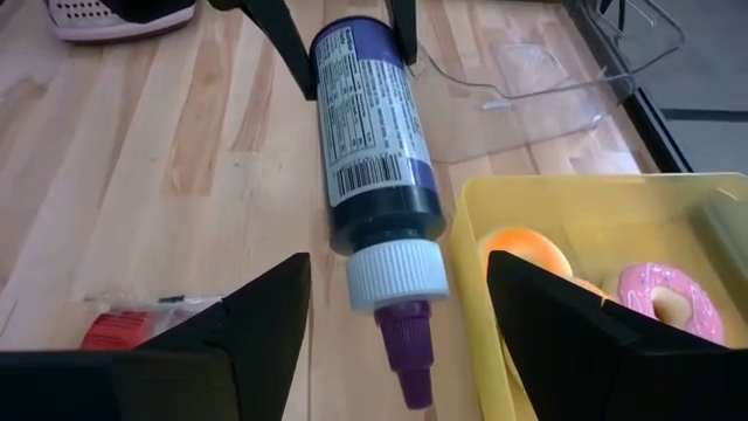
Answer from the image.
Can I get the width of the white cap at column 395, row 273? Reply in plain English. Just about 0.6 inches.
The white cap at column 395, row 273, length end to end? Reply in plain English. around 1.0 inches
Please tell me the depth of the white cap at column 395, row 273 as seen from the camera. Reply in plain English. 3.7 inches from the camera.
